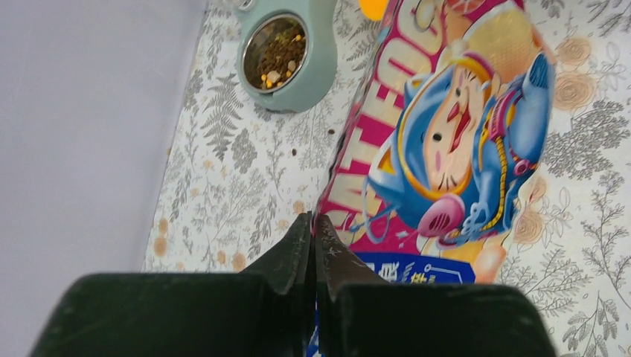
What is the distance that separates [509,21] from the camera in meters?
0.169

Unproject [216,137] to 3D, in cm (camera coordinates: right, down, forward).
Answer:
(-17.8, -7.8, 56.8)

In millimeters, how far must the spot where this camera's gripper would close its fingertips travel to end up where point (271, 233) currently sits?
354

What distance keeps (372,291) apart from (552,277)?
38.0 cm

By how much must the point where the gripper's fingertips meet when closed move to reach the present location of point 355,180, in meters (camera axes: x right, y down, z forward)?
(0.021, -0.019, 0.005)

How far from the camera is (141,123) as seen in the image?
1.918 ft

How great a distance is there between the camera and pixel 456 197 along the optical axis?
19.3cm

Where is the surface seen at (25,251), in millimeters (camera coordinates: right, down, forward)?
(-444, 105, 483)

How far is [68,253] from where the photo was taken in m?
0.532

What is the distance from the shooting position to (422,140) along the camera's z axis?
0.170m

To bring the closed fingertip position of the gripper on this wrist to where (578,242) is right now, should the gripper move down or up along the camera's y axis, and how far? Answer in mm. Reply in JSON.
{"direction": "down", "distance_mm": 42}

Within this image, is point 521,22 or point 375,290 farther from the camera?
point 521,22

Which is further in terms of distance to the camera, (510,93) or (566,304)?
(566,304)

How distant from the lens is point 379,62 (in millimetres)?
140

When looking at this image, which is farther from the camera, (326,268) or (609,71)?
(609,71)

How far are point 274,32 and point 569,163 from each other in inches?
16.53

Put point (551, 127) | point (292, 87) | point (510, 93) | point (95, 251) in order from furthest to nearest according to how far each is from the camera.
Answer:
point (95, 251) → point (292, 87) → point (551, 127) → point (510, 93)

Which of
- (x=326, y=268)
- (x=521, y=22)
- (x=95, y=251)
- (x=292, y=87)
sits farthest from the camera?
(x=95, y=251)

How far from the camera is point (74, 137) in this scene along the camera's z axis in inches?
19.70

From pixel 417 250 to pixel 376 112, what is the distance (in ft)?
0.315

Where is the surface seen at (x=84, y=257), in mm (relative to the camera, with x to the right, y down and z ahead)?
(-409, 134, 557)

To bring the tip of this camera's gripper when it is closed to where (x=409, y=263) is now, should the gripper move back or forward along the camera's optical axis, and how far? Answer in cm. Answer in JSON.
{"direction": "forward", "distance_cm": 4.9}

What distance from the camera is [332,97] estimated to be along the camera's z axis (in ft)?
1.517

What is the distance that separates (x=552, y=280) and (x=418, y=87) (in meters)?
0.290

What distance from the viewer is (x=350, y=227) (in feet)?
0.531

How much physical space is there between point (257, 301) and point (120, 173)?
64.4 centimetres

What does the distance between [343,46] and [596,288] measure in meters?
0.407
